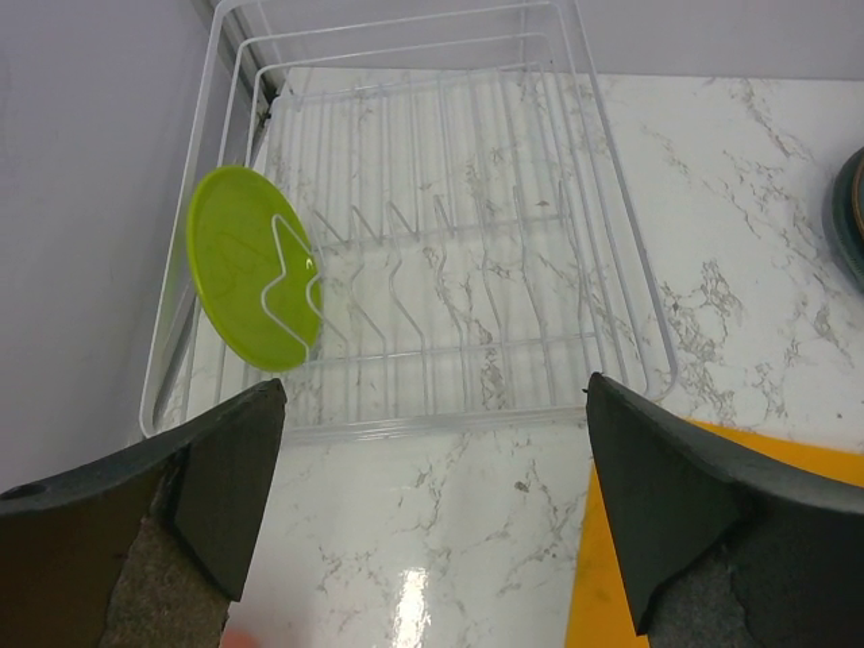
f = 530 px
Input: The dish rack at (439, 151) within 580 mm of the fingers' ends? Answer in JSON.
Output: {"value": true}
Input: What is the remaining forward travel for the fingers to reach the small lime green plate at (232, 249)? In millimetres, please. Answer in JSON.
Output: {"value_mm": 182}
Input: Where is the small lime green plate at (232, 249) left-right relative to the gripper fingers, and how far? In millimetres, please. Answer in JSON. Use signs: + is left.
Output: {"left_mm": 136}
